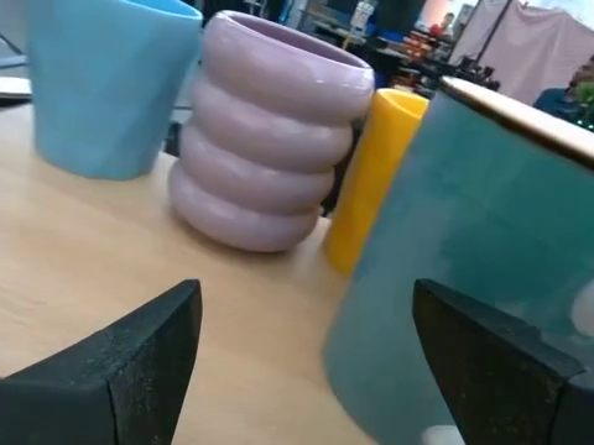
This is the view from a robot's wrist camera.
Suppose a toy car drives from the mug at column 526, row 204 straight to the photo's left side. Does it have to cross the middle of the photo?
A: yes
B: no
A
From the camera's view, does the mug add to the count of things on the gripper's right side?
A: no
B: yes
B
